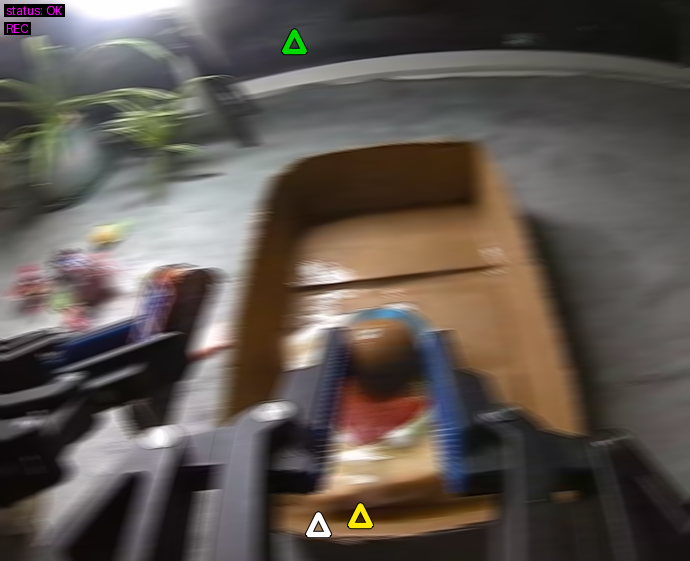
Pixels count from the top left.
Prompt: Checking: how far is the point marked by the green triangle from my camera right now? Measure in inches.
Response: ~18.9 inches.

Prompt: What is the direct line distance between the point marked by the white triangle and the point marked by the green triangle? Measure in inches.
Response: ~22.7 inches.

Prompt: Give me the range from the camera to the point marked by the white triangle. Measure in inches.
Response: ~6.2 inches.

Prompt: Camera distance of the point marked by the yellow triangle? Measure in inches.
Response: ~6.7 inches.

